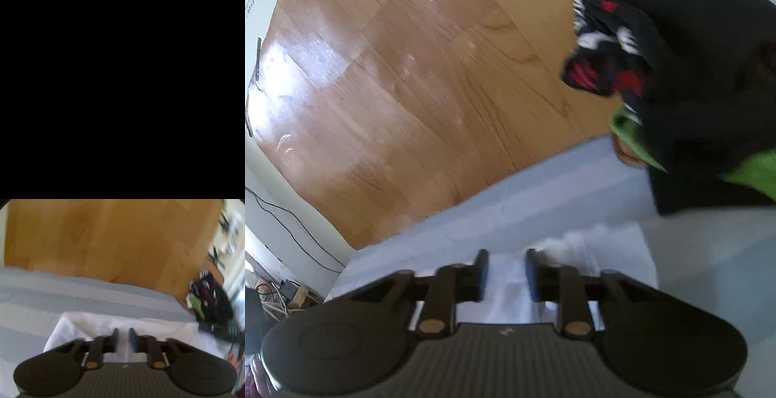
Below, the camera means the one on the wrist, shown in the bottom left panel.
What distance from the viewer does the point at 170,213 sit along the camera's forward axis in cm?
26.0

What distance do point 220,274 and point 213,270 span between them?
8.9 centimetres

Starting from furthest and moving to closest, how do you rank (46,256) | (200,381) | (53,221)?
(46,256) > (53,221) > (200,381)

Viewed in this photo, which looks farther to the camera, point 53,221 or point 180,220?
point 180,220

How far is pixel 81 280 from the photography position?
0.296 meters

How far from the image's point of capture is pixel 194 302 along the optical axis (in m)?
0.395

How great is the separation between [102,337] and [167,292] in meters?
0.433

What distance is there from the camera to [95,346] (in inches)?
3.16

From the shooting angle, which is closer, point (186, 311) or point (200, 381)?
point (200, 381)

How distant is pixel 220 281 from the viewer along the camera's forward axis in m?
0.493

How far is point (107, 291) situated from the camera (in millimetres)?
303

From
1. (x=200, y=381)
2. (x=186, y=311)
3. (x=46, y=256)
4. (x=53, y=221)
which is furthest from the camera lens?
(x=186, y=311)

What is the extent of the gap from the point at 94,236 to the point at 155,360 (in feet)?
1.100

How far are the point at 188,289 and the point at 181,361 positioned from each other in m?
0.509

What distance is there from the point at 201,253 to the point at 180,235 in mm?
145

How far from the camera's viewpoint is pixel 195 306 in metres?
0.389

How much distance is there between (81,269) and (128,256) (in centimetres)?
15.5

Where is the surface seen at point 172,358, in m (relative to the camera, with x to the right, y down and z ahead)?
(0.033, 0.039, 0.069)

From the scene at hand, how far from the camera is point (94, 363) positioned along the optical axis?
0.198 feet

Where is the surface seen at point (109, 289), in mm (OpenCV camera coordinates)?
(-43, -39, 309)

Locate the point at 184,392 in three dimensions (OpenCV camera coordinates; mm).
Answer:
(28, 41, 36)

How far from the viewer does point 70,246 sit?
280 millimetres

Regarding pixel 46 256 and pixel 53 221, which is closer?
pixel 53 221
